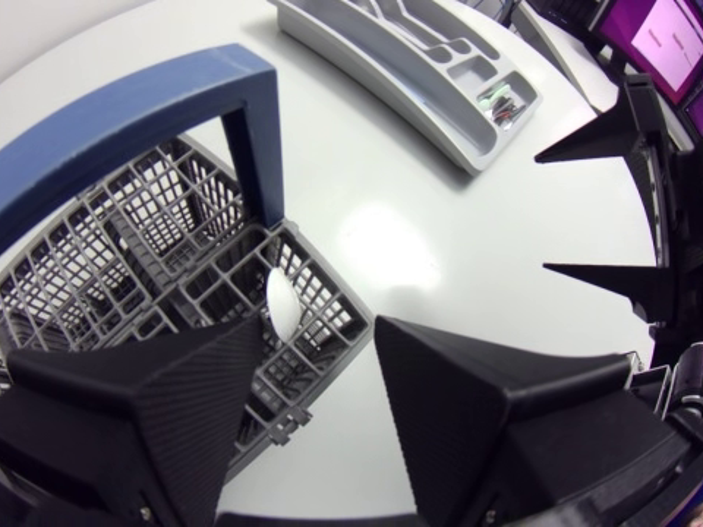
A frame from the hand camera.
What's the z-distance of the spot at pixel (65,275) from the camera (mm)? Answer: Around 110 mm
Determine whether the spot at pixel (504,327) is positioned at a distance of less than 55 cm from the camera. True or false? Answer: True
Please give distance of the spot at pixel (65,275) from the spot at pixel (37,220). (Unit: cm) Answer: Around 10 cm
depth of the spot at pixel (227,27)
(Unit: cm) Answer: Around 36 cm
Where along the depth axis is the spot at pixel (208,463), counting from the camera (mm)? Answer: Around 64 mm
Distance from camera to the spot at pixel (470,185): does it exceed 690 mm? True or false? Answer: False
